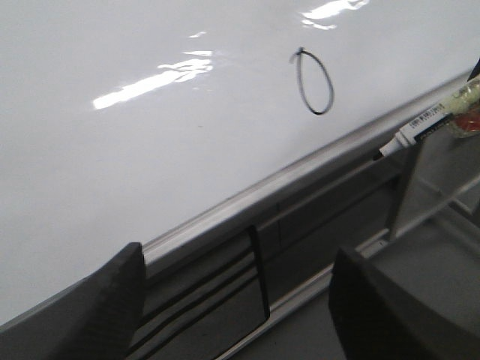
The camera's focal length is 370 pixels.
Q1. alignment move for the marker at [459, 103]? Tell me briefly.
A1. 14 cm right and 3 cm up in the gripper's frame.

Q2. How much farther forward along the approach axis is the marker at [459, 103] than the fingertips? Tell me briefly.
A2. 14 cm along the approach axis.

